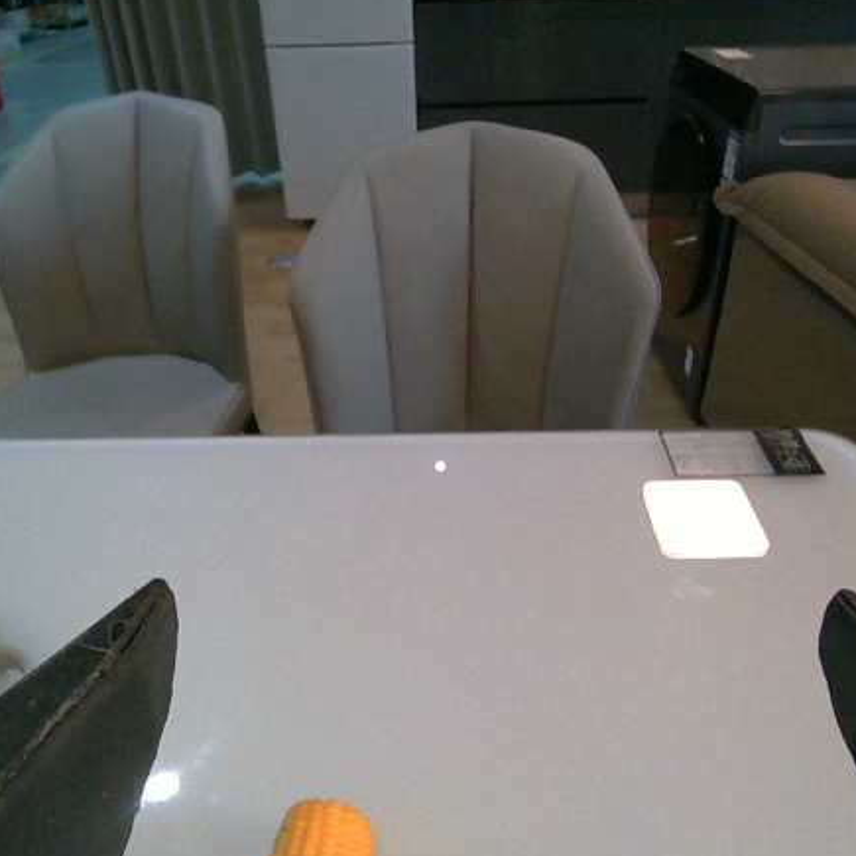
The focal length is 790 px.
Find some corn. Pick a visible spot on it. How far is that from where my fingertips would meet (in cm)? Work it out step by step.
Where the fingertips would meet: pixel (495, 614), depth ≈ 10.0 cm
Corn: pixel (325, 847), depth ≈ 37.1 cm
Forward = object depth - fingertip depth = 37.1 - 10.0 = 27.1 cm
Right of the fingertips ≈ -5.9 cm
Down from the fingertips ≈ 17.2 cm
Distance = sqrt(forward^2 + right^2 + down^2) = sqrt(27.1^2 + (-5.9)^2 + 17.2^2) = 32.6 cm
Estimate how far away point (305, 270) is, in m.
1.00
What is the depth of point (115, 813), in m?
0.08
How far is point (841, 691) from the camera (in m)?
0.10
